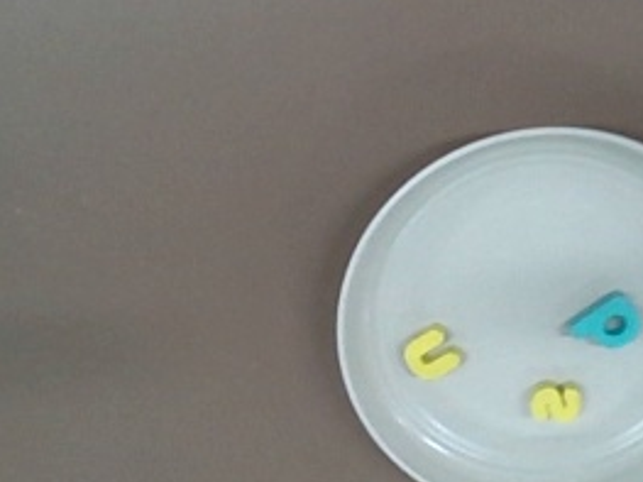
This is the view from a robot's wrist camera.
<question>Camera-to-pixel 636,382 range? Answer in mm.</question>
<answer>458 mm.</answer>
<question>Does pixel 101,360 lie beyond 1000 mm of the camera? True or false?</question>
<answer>False.</answer>
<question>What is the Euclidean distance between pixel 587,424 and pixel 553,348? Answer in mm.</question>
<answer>46 mm.</answer>
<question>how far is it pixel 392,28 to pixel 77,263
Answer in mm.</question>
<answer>193 mm.</answer>
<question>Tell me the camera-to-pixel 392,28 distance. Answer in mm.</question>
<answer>426 mm.</answer>
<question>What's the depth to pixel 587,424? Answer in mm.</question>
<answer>468 mm.</answer>
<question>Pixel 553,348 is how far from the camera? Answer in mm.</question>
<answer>459 mm.</answer>
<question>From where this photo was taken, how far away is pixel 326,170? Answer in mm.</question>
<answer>451 mm.</answer>
